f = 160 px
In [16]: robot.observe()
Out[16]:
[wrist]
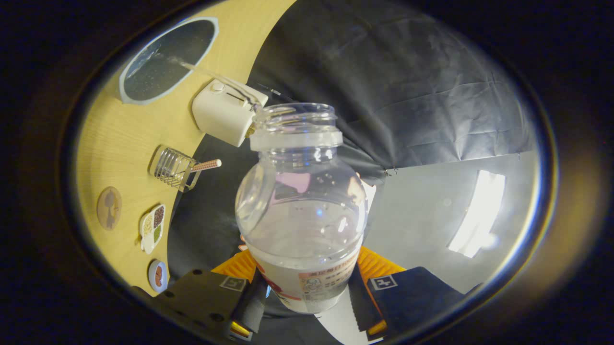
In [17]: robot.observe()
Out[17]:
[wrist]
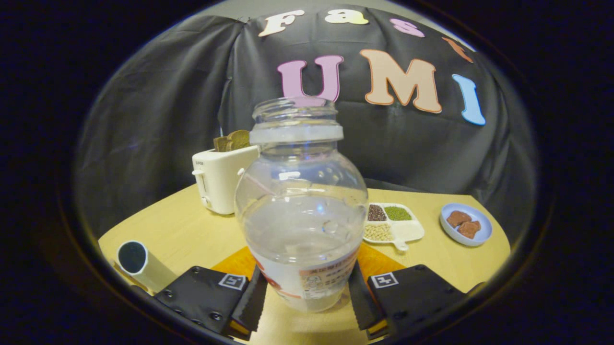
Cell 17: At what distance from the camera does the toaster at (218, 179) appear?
about 11.7 inches

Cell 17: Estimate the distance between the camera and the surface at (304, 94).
about 22.7 inches

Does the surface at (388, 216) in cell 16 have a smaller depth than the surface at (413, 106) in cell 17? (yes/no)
no

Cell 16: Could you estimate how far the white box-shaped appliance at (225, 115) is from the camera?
about 10.4 inches

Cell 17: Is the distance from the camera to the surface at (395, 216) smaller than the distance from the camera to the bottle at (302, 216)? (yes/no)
no

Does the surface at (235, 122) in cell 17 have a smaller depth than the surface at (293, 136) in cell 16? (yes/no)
no

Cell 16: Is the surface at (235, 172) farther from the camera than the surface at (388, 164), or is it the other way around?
the surface at (388, 164)

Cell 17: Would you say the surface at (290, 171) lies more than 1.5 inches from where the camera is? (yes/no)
yes

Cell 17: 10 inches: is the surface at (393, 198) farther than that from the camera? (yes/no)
yes

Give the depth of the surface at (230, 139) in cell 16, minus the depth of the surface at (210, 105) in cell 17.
-10.1 inches

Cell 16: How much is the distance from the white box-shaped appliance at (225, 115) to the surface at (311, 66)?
about 20.5 inches

